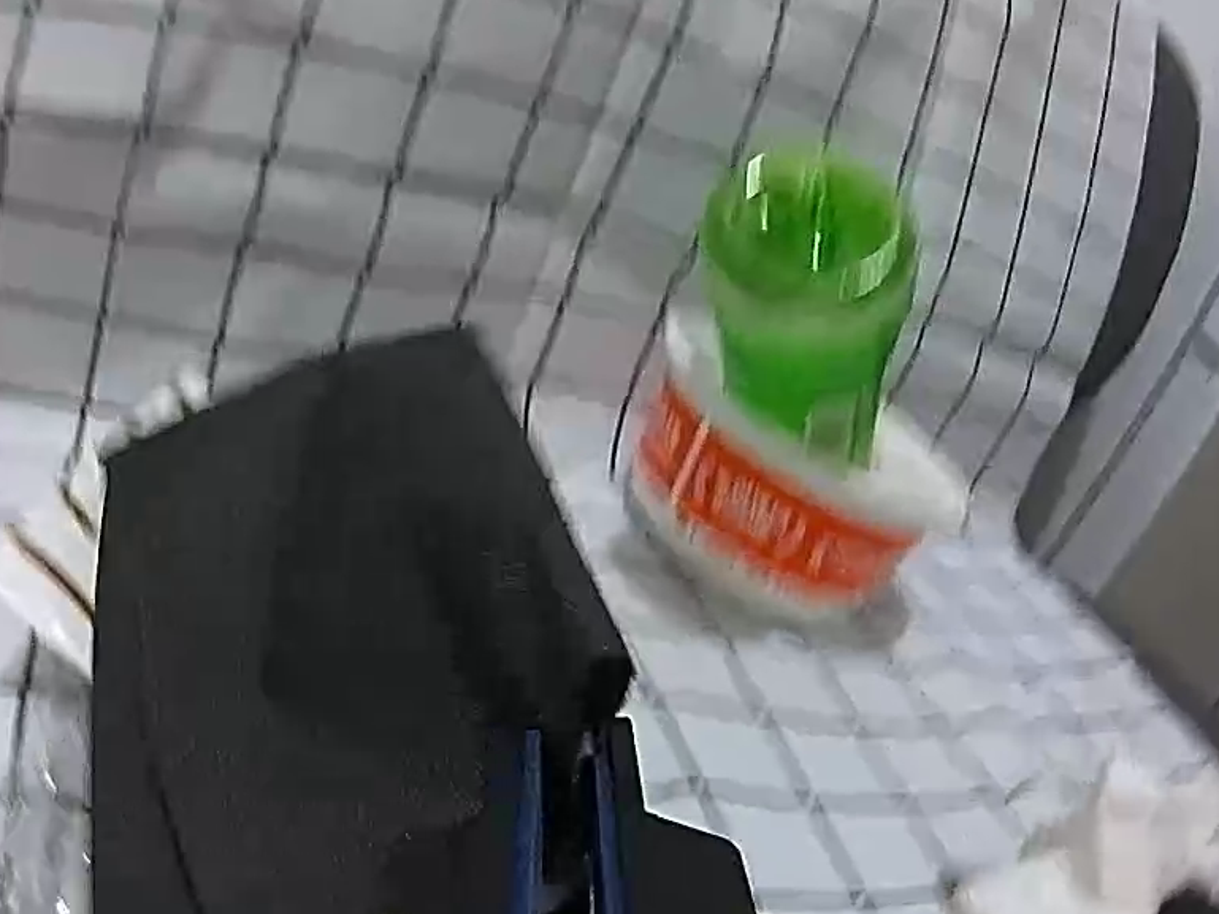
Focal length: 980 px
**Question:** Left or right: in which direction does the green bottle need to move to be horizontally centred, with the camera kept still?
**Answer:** Left.

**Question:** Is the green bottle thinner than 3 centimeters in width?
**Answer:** No.

